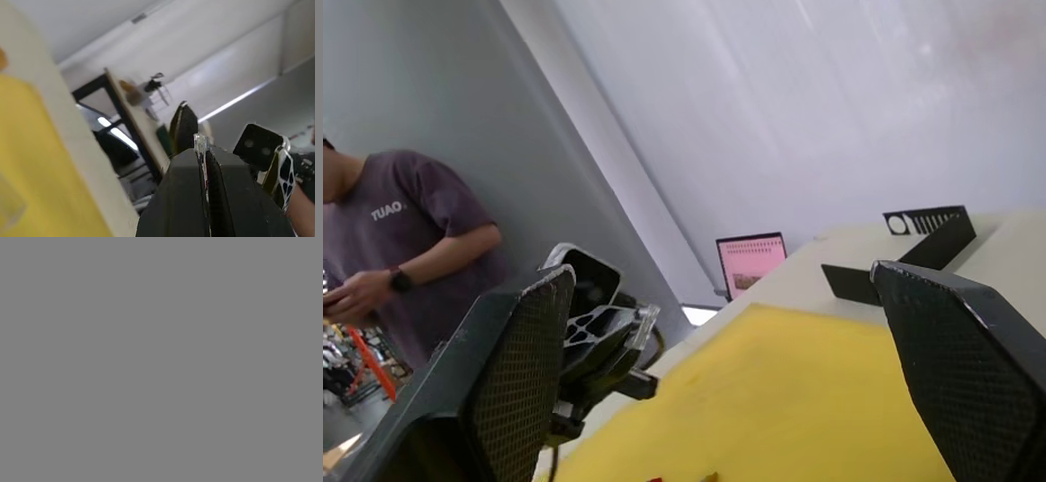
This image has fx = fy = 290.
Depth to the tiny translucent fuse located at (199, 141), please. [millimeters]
101 mm
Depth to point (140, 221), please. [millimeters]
64 mm
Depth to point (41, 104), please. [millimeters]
580 mm
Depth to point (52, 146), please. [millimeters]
530 mm
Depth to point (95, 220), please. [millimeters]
516 mm
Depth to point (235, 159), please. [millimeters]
82 mm
